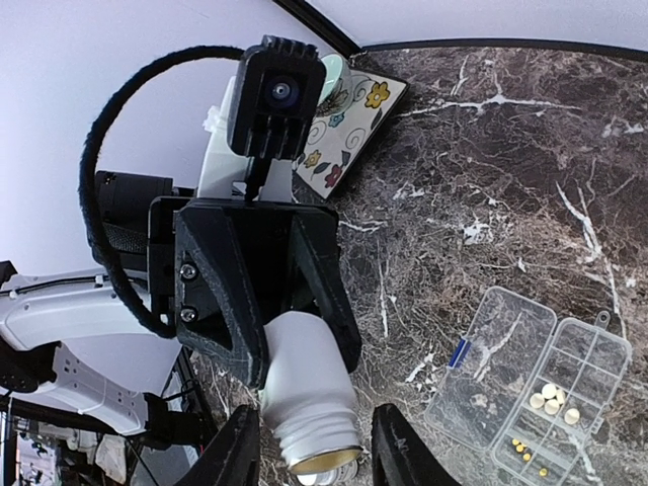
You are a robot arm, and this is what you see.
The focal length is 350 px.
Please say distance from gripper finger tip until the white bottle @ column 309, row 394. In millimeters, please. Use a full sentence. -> The gap between the jaw tips and the white bottle @ column 309, row 394 is about 12 mm.
